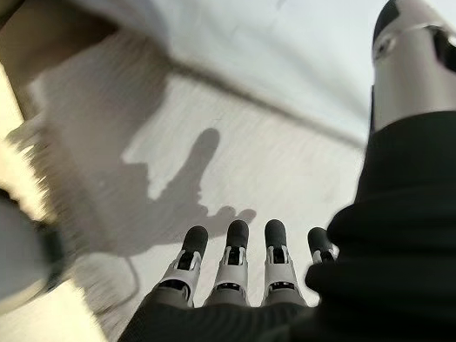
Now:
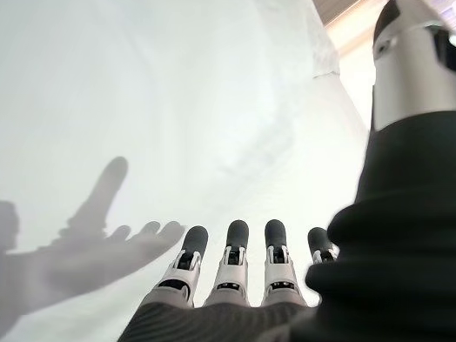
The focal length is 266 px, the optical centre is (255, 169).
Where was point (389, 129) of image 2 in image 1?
on the gripper
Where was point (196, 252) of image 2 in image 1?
on the gripper
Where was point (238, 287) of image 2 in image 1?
on the gripper
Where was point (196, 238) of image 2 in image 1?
on the gripper
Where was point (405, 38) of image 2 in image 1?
on the gripper
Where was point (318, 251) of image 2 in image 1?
on the gripper
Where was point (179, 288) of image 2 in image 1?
on the gripper
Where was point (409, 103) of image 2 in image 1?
on the gripper
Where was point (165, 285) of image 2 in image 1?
on the gripper
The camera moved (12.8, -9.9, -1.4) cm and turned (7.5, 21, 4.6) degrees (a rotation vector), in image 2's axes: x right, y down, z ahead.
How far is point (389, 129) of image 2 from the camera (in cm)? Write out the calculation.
Match in image 1: it moves with the camera, so can't triangulate
Estimated depth ≈ 6.0 cm
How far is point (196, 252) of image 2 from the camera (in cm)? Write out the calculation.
Match in image 1: it moves with the camera, so can't triangulate
Estimated depth ≈ 13.7 cm
